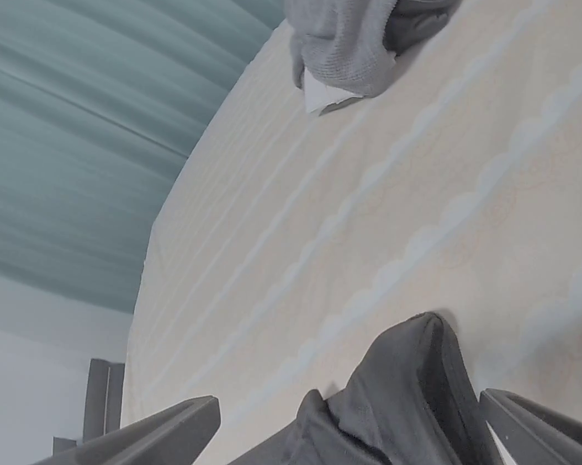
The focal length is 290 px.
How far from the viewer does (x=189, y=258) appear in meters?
0.567

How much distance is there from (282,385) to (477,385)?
151mm

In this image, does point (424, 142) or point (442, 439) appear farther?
point (424, 142)

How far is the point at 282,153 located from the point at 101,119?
146.3 cm

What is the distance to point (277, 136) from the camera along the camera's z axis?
41.4 cm

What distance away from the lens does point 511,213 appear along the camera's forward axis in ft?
0.378

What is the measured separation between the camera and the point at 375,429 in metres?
0.116

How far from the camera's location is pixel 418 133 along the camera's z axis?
0.188 meters

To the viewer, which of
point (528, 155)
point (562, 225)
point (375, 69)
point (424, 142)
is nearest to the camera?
point (562, 225)

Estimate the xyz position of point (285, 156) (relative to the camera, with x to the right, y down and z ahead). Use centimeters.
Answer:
(-0.8, -9.5, 35.9)

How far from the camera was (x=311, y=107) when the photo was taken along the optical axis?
1.013 ft

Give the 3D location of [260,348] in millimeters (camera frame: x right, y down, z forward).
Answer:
(-30, 105, 251)

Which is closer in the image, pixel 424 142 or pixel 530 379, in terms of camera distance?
pixel 530 379

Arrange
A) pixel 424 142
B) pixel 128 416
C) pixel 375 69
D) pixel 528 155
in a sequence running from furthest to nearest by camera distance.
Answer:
pixel 128 416
pixel 375 69
pixel 424 142
pixel 528 155

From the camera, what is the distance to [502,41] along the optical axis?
15.0cm

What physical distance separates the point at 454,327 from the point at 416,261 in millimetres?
45

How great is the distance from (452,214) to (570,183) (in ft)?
0.212

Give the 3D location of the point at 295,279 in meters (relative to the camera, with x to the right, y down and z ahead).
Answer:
(0.004, 0.040, 0.244)

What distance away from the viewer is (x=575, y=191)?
0.298 feet

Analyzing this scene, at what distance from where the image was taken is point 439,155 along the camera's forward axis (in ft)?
0.543

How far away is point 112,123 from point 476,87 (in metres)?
1.678

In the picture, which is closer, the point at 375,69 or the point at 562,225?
the point at 562,225

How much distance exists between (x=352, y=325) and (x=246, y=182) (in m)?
0.323
